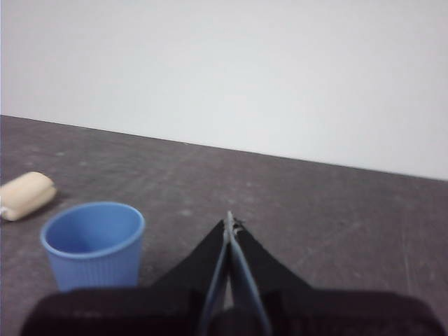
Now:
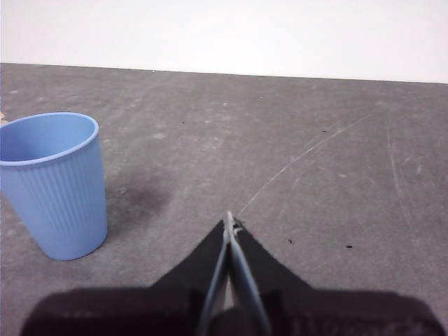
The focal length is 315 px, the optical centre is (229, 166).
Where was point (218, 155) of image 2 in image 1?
hidden
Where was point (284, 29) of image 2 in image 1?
[308, 119]
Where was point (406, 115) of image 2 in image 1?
[422, 214]
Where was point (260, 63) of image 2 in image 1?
[283, 146]
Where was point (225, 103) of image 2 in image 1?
[249, 184]
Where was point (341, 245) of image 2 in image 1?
out of view
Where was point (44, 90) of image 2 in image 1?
[87, 155]
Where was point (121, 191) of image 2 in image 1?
[148, 269]
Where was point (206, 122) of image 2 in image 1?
[230, 202]
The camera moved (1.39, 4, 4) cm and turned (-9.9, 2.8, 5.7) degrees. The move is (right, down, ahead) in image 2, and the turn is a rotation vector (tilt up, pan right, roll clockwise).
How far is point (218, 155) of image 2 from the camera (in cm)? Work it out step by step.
Match in image 1: hidden, so can't triangulate
Estimated depth ≈ 42.2 cm
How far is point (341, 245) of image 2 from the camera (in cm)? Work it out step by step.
Match in image 1: out of view, so can't triangulate
Estimated depth ≈ 28.9 cm
